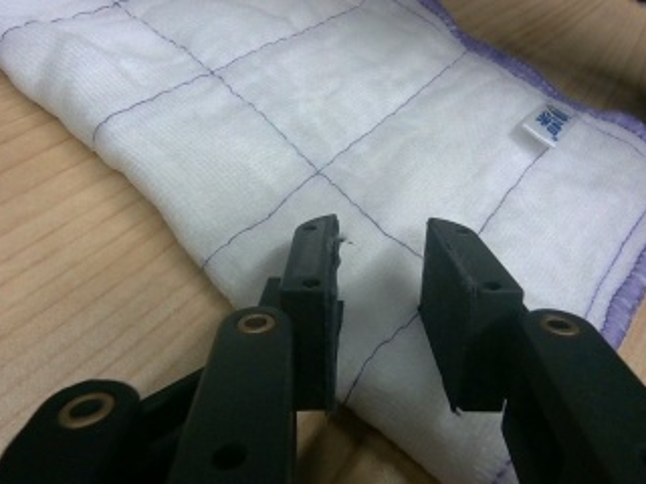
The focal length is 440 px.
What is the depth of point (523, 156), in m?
0.146
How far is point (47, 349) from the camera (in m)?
0.093
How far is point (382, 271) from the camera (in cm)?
10.2
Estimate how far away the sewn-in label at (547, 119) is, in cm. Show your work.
Physical span ≈ 1.3 cm
Edge pixels: (535, 110), (564, 132)
Span in the image = √((564 − 535)² + (132 − 110)²) = 36 px
Distance = focal length × physical span / span in the image = 440 × 1.3 / 36 = 15.9 cm
